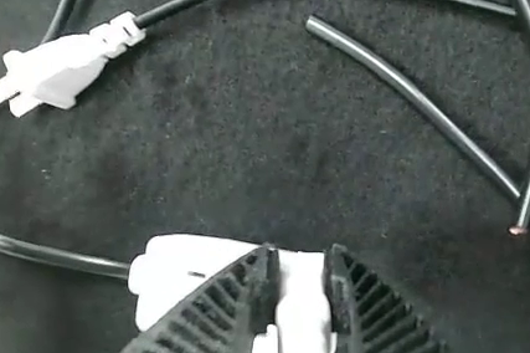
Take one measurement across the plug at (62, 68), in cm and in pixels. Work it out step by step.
Real span ≈ 2.1 cm
Endpoints: (53, 39), (75, 104)
Apparent span = √((75 - 53)² + (104 - 39)²) = 69 px
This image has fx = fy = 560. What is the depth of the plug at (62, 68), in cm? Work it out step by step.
Depth = focal length · real span / apparent span = 560 · 2.1 / 69 = 17.0 cm
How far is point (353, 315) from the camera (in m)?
0.108
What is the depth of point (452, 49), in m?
0.152
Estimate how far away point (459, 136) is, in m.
0.149
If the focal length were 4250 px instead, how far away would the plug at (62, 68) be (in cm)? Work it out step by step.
Depth = focal length · real span / apparent span = 4250 · 2.1 / 69 = 129.3 cm
